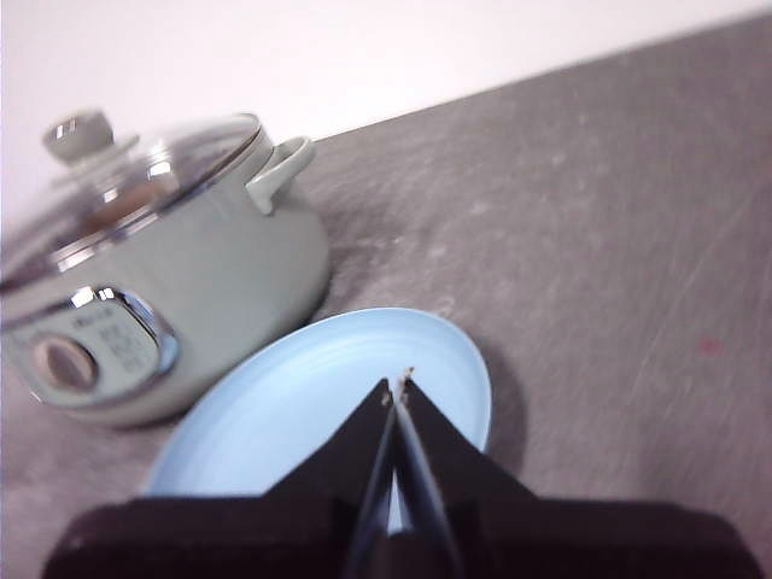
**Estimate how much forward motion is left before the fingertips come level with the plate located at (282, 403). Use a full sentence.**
Along where the gripper points, the separation between its tips and the plate is 18.1 centimetres.

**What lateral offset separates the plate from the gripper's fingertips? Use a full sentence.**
Taken left-right from the claw, the plate is located 7.1 centimetres to the left.

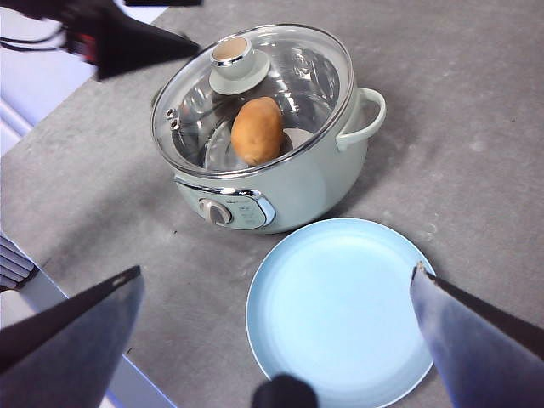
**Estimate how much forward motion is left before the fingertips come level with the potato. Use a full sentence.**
Along where the gripper points, the separation between its tips and the potato is 33.8 centimetres.

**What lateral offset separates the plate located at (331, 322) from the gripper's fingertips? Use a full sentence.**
Taken left-right from the claw, the plate located at (331, 322) is located 5.6 centimetres to the right.

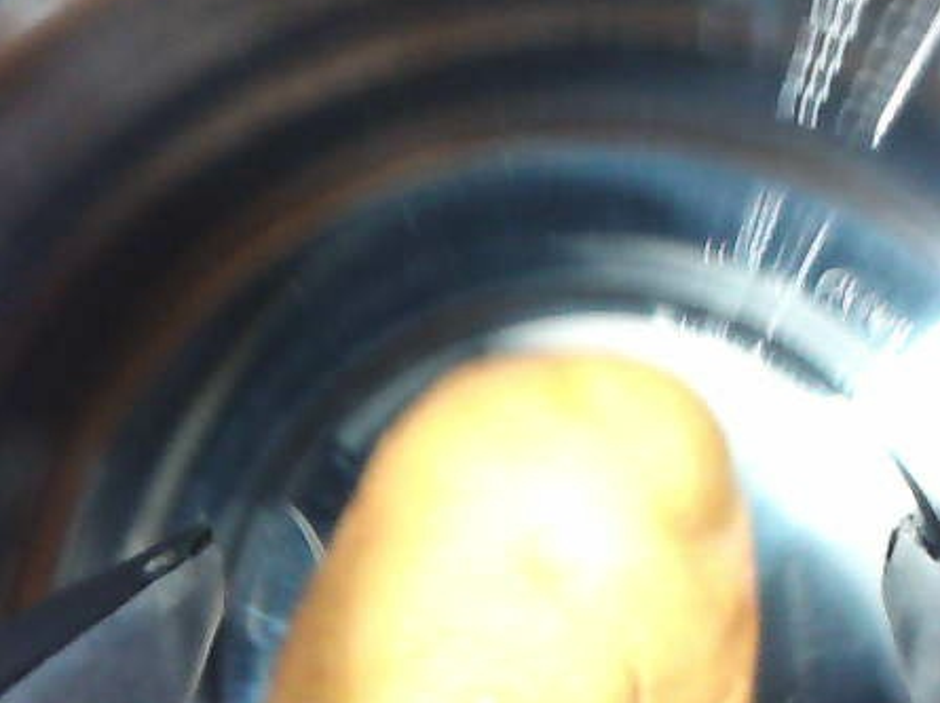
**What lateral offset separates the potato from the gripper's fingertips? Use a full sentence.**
Taken left-right from the claw, the potato is located 0.3 centimetres to the left.

